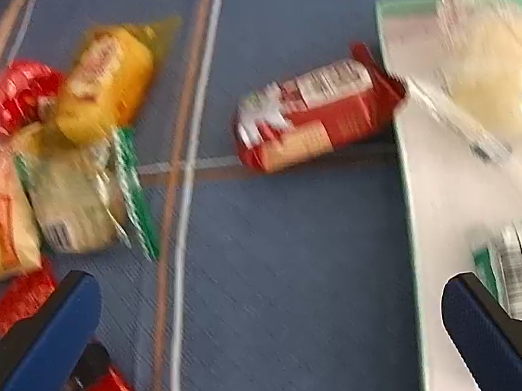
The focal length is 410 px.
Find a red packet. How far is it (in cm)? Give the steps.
Pixel: (295, 120)
Opposite edges: (237, 150), (390, 76)
Size in pixels = sqrt((390 - 237)**2 + (150 - 76)**2) = 170 px
Actual size ~ 7.5 cm
Depth = focal length * actual size / size in pixels = 410 * 7.5 / 170 = 18.1 cm
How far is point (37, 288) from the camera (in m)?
0.198
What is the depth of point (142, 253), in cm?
20.5
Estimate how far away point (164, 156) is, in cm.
22.9
